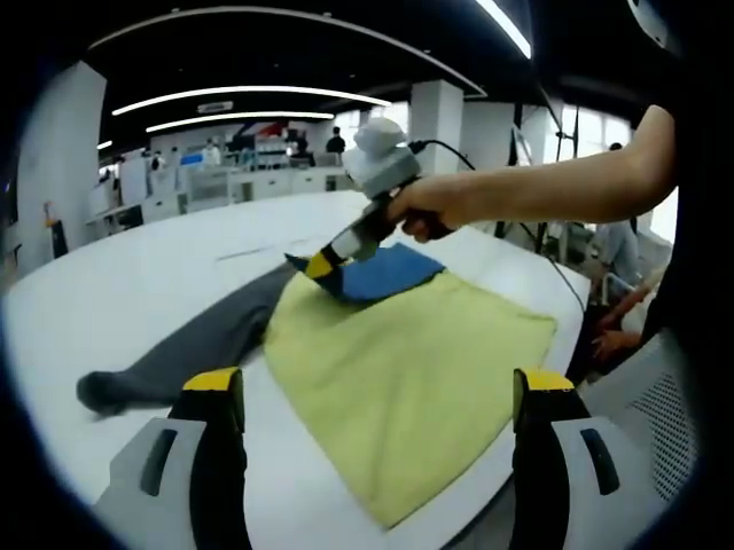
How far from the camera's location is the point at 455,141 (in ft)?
14.33

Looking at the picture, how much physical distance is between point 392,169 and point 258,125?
6.88 metres

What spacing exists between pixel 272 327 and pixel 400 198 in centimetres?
21.5

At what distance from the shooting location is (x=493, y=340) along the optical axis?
0.939ft

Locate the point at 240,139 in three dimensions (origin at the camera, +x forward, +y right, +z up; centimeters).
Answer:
(493.5, -357.8, 339.6)

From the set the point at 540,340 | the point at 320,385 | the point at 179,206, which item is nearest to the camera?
the point at 320,385

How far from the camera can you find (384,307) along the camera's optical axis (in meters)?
0.34

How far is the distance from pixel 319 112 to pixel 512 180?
280.23 inches

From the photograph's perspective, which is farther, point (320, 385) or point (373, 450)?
point (320, 385)

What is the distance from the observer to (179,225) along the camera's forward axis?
2.142ft

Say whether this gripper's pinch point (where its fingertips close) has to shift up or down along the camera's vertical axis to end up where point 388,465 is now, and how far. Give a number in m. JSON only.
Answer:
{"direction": "down", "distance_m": 0.101}

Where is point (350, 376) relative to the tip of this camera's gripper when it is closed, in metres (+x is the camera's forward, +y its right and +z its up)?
(0.101, -0.025, -0.056)

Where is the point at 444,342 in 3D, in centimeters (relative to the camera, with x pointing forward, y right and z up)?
(28.3, 8.2, -9.0)

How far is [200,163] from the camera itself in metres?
1.73

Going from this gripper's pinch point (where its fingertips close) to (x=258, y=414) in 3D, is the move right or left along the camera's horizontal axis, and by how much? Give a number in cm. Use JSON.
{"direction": "left", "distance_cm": 10.5}

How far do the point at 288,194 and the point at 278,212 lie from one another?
1.89 metres

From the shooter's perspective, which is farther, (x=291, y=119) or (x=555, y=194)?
(x=291, y=119)

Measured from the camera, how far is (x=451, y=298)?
1.223 ft

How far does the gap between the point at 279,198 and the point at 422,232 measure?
0.96 meters

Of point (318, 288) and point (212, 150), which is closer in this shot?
point (318, 288)

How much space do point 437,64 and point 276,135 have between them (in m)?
4.51

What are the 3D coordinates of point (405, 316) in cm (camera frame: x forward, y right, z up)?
(32.4, 3.8, -6.4)

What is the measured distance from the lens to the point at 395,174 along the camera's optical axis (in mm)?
228

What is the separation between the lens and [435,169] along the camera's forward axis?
433.0 cm

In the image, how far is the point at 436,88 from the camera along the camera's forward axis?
12.129ft

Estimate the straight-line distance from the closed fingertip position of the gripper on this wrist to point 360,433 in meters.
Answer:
0.10

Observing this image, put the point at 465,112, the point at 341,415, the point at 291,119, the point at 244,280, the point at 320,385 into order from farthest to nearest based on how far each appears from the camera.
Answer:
the point at 291,119
the point at 465,112
the point at 244,280
the point at 320,385
the point at 341,415
